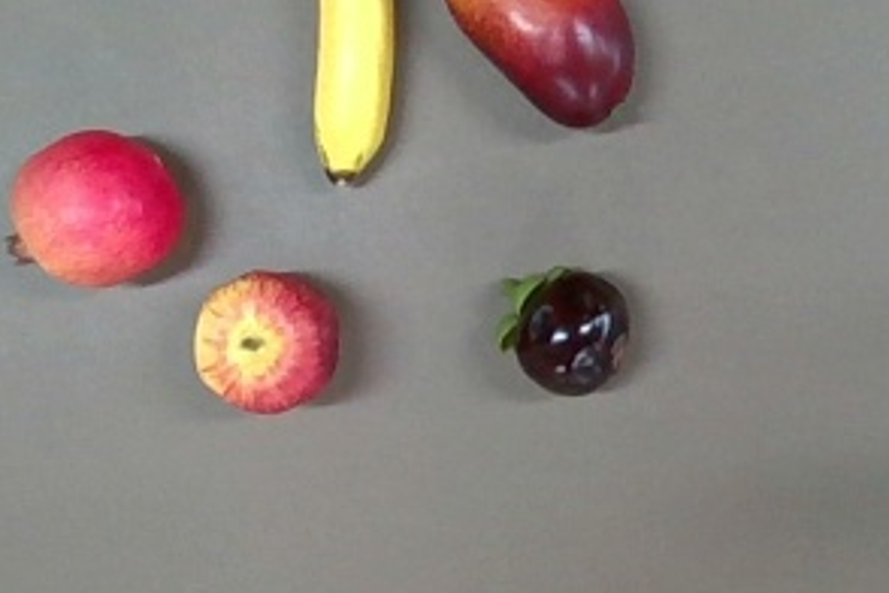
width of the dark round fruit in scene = 0.056 meters
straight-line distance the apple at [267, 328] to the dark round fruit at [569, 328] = 0.144 meters
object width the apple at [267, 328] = 0.068 meters
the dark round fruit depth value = 0.564 meters
